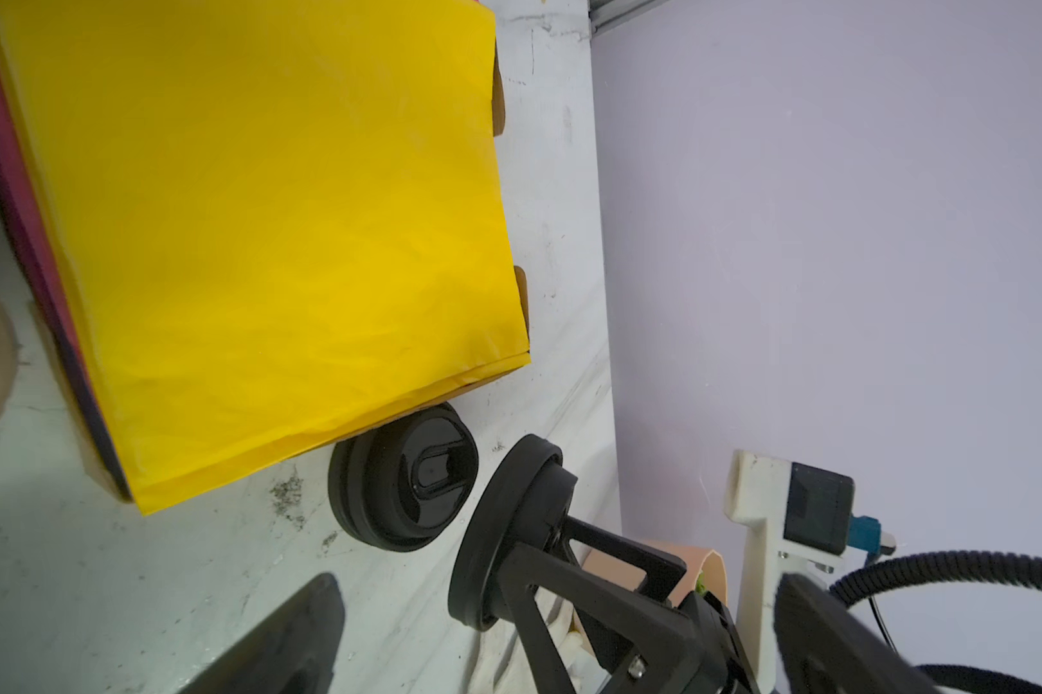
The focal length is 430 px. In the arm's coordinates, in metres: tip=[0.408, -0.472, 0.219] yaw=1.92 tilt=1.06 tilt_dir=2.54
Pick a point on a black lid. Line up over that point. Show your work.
Black lid: pixel (510, 531)
Spot straight below the gripper: (217, 487)
Offset right in the picture ≈ 0.072 m
Offset up in the picture ≈ -0.018 m
Picture right, in the arm's axes = (cos(yaw), sin(yaw)) = (cos(1.92), sin(1.92)) = (-0.342, 0.940)
Picture up, in the arm's axes = (-sin(yaw), cos(yaw)) = (-0.940, -0.342)
Move = offset right · picture right + offset up · picture up = 0.072 · (-0.342, 0.940) + (-0.018) · (-0.940, -0.342) = (-0.008, 0.074) m
Goal = tip + move = (0.408, -0.472) + (-0.008, 0.074) = (0.400, -0.398) m
Distance to move = √((-0.008)² + 0.074²) = 0.074 m
Already lined up (within 0.02 m)? 0.074 ≥ 0.02, so no
